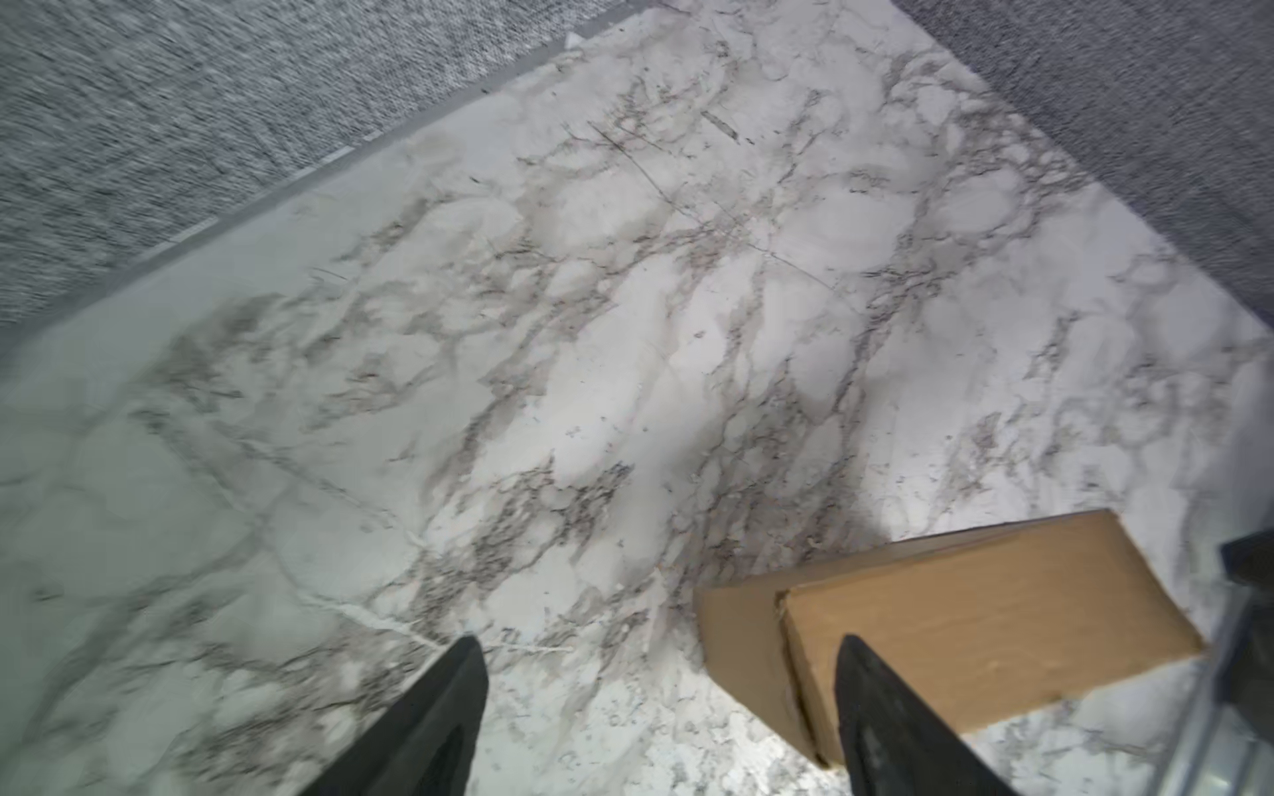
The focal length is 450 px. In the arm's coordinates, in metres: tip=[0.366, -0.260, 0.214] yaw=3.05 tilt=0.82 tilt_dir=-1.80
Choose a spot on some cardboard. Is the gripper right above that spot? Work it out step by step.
Cardboard: at (1010, 617)
Where the gripper would land: (606, 604)
Error right in the picture ≈ 0.131 m
Error up in the picture ≈ 0.002 m
Picture right, in the arm's axes = (cos(yaw), sin(yaw)) = (cos(3.05), sin(3.05)) = (-0.996, 0.091)
Picture up, in the arm's axes = (-sin(yaw), cos(yaw)) = (-0.091, -0.996)
Move = error right × picture right + error up × picture up = 0.131 × (-0.996, 0.091) + 0.002 × (-0.091, -0.996) = (-0.131, 0.010) m
Target = tip + move = (0.366, -0.260) + (-0.131, 0.010) = (0.235, -0.250) m
Length of the move = √((-0.131)² + 0.010²) = 0.131 m
Lined up (within 0.02 m)? 0.131 ≥ 0.02, so no
